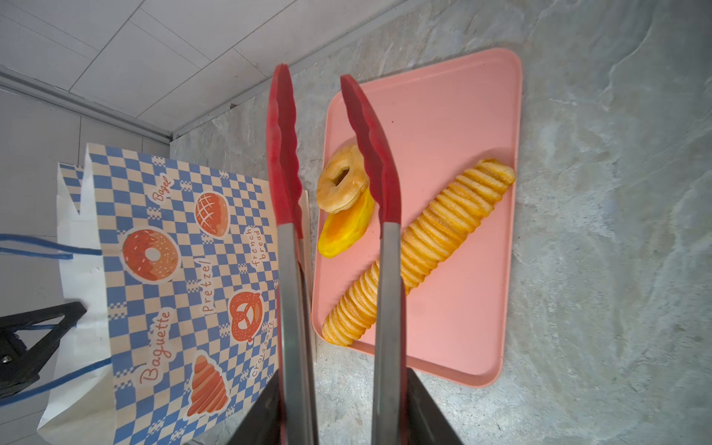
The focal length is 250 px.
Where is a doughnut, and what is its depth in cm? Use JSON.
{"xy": [149, 249], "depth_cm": 22.6}
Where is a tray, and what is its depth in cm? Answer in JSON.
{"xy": [448, 107], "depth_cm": 33.0}
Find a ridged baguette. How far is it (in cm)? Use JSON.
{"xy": [453, 214], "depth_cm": 29.4}
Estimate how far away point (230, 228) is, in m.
0.304
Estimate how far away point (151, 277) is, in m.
0.219
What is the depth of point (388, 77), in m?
0.365
